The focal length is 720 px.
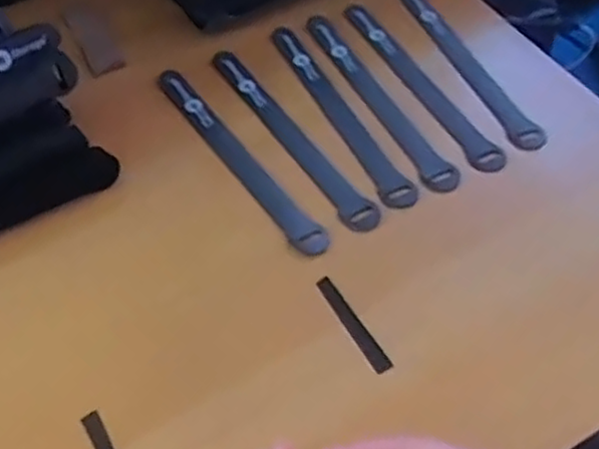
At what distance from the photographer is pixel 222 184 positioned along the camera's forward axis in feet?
1.645

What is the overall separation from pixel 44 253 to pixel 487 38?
414mm

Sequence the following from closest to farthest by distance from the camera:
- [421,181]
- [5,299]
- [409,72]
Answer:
[5,299] → [421,181] → [409,72]

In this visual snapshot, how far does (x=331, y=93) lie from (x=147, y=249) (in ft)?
0.648

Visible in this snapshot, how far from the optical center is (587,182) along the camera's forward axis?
581 millimetres

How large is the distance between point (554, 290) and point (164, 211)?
0.285 metres

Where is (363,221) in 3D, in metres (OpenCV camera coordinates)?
(0.043, -0.002, 0.494)

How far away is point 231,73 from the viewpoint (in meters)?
0.581

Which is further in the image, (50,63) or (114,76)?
(114,76)

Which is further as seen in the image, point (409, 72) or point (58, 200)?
point (409, 72)

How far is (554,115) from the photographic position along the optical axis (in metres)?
0.578

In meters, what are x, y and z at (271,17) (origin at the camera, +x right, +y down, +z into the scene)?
(-0.025, -0.180, 0.619)

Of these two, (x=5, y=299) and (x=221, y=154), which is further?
(x=221, y=154)

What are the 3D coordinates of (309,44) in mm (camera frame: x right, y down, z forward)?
(8, -153, 606)

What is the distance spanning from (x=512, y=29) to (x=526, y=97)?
0.091m

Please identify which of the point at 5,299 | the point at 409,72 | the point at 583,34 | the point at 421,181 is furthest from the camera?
the point at 583,34

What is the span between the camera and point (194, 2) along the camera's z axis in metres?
0.606

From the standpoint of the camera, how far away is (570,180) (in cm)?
57.1

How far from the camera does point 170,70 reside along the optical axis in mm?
571

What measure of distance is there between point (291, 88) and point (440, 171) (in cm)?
13.7

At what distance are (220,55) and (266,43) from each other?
42 millimetres

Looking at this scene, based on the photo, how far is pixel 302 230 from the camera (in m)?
0.485

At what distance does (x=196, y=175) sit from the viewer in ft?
1.655
